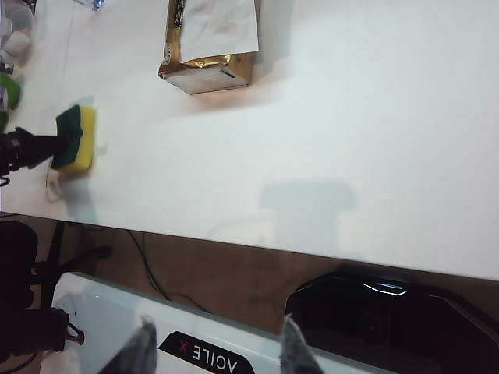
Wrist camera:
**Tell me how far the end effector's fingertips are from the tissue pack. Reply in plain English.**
About 31.8 centimetres from the tissue pack.

